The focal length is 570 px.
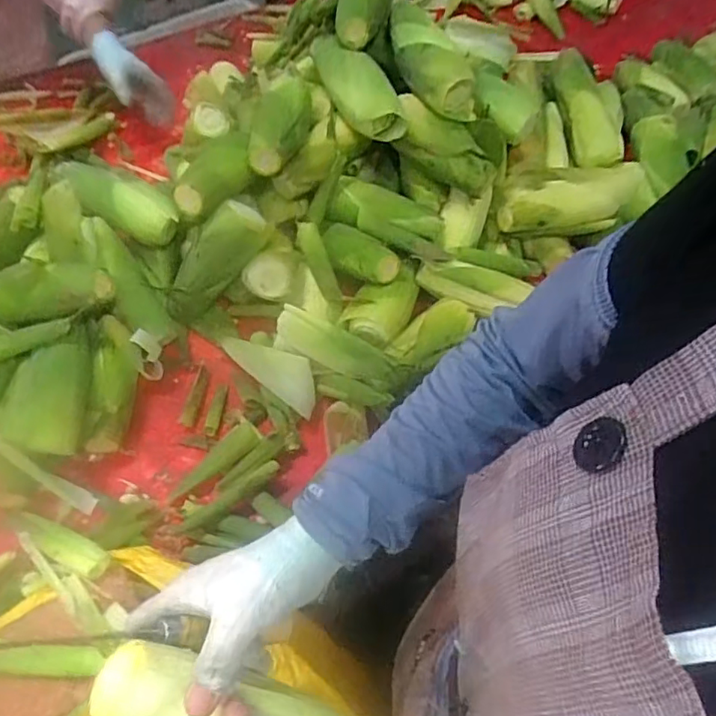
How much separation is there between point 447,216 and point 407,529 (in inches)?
22.95

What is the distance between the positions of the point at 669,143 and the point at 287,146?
63.1cm

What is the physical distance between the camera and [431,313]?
2.669 feet

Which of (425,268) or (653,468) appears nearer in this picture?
(653,468)

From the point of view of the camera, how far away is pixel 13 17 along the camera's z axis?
104.3 centimetres

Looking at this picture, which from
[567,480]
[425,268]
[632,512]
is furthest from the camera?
[425,268]

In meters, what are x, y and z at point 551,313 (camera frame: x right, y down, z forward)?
(0.119, -0.027, 0.369)

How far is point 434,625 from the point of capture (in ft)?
1.631

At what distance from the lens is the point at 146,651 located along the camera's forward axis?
0.309 meters

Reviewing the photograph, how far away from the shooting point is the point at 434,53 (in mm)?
791

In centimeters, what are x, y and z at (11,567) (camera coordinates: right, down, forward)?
(-38.7, 23.4, 60.5)

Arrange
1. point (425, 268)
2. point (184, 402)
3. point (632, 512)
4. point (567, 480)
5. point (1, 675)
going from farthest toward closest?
point (425, 268) > point (184, 402) > point (1, 675) > point (567, 480) > point (632, 512)

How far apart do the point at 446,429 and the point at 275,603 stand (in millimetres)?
162

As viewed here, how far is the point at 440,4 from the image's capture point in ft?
3.914

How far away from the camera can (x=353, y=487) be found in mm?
380

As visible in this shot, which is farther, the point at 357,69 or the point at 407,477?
the point at 357,69

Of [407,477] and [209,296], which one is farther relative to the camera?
[209,296]

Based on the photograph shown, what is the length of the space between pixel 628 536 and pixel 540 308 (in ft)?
0.624

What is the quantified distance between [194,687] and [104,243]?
62.1 cm

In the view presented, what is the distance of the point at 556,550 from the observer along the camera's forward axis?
0.792 feet

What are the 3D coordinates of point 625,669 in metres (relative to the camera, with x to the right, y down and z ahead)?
(0.094, 0.110, 0.204)

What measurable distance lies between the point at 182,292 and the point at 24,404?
25.5 cm

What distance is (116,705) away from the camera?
0.937ft
